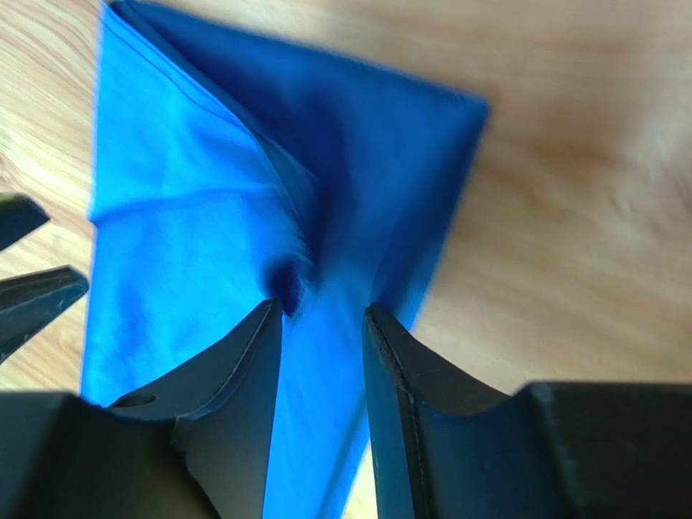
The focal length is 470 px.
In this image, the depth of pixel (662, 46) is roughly 0.112 m.
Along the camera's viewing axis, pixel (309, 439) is 0.204 m out.
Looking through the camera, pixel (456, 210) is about 0.147 m away.
